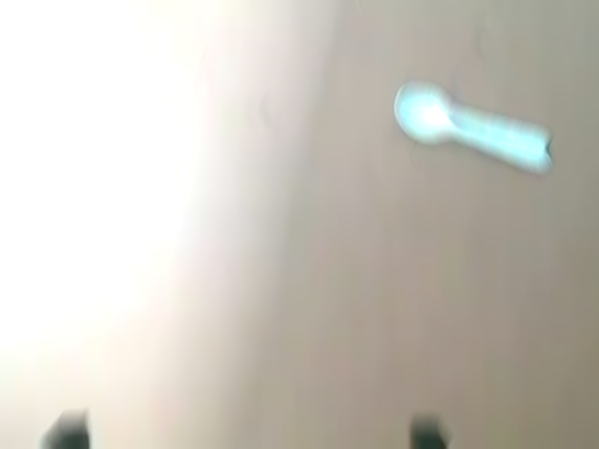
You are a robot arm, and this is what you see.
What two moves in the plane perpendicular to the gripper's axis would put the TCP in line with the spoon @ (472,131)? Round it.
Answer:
I'd say 19 cm right and 12 cm up.
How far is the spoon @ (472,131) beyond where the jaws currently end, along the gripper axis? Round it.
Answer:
About 38 cm along the axis.
